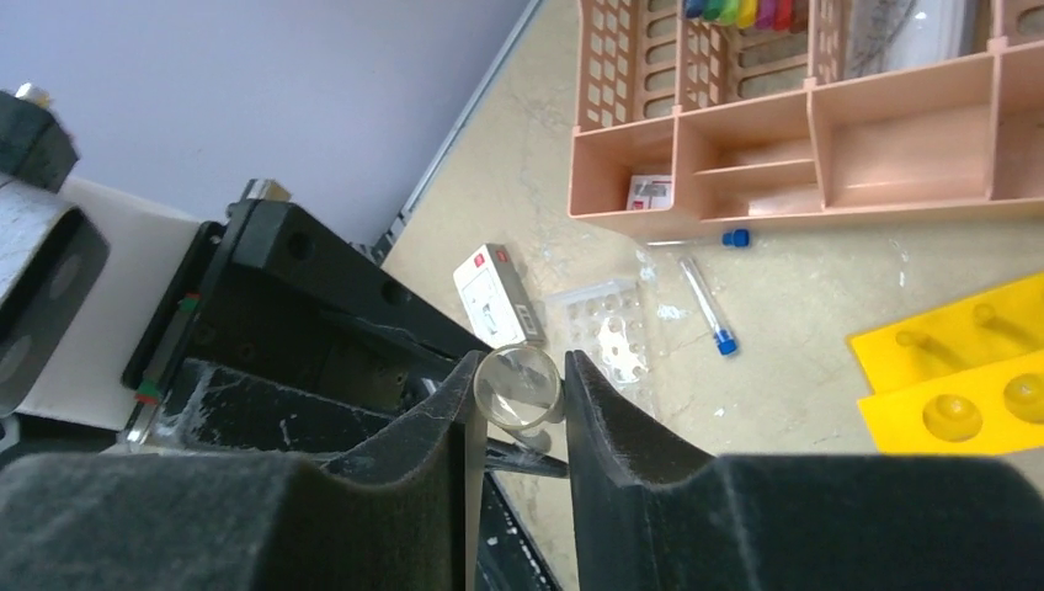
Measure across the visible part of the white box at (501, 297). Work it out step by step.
True span ≈ 6.1 cm
Edge pixels: (466, 313), (523, 289)
Span in the image = √((523 - 466)² + (313 - 289)²) = 62 px
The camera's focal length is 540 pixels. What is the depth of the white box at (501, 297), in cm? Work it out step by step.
Distance from the camera = focal length × true span / span in the image = 540 × 6.1 / 62 = 53.1 cm
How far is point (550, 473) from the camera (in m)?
0.186
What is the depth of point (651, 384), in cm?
44.2
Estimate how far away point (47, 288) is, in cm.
10.8
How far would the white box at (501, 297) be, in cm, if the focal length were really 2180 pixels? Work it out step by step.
Distance from the camera = focal length × true span / span in the image = 2180 × 6.1 / 62 = 214.5 cm
